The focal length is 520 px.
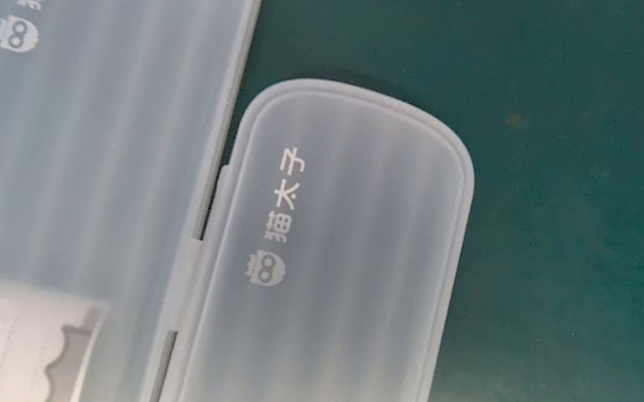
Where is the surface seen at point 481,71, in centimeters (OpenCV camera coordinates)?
(5.4, -4.1, 16.8)

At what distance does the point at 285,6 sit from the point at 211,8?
0.078 ft

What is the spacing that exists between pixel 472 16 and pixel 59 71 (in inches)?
5.05

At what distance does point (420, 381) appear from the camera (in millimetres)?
154

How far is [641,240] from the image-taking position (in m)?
0.17

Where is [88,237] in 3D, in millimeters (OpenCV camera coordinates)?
(-65, 10, 156)

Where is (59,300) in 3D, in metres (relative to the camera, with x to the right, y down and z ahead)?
(-0.072, 0.026, 0.154)

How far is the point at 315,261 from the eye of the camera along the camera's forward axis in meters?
0.15

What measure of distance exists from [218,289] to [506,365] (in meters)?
0.09

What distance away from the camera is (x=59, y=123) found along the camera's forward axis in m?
0.16

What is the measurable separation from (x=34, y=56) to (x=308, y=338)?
0.11 metres

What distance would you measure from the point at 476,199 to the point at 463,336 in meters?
0.04

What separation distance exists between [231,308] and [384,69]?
8.5 cm

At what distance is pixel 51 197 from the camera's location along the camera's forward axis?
0.510 ft

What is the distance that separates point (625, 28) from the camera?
169 mm

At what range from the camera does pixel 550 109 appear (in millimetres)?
168

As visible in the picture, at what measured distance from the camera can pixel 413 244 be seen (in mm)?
155

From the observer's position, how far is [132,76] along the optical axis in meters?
0.16
